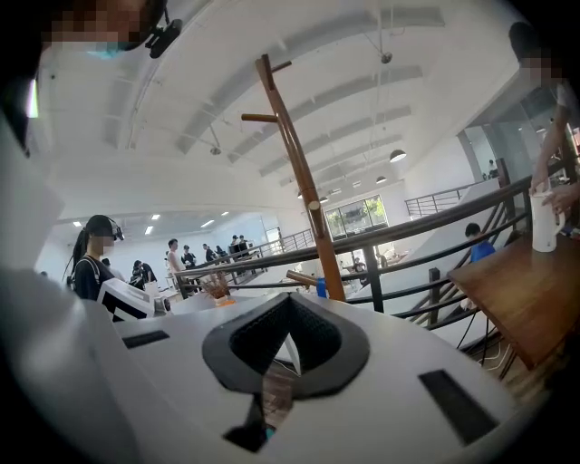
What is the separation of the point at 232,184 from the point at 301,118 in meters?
2.855

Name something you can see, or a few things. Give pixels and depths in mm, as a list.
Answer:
- coat rack [305, 185]: 260 mm

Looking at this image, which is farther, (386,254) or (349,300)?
(386,254)

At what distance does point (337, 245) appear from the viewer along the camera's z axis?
2.603 ft

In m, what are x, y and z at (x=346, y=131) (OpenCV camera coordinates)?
(1.771, -2.977, 3.598)

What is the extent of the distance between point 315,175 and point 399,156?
3.538 meters

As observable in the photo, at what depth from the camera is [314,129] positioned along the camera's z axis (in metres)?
3.447

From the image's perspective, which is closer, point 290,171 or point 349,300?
point 349,300

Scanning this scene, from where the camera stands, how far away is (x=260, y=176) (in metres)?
5.189

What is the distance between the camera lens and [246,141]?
3.206 m

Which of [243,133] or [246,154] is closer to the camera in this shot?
[243,133]

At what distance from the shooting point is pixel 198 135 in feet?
7.681

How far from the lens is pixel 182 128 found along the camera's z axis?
1.958 m

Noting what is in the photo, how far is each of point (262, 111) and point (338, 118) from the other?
6.923 feet

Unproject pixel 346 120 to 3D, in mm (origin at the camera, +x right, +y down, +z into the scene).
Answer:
(1652, -3093, 3237)

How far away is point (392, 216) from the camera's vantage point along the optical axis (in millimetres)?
5655

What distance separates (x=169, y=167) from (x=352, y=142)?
18.441 ft

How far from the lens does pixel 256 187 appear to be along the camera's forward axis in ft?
16.432
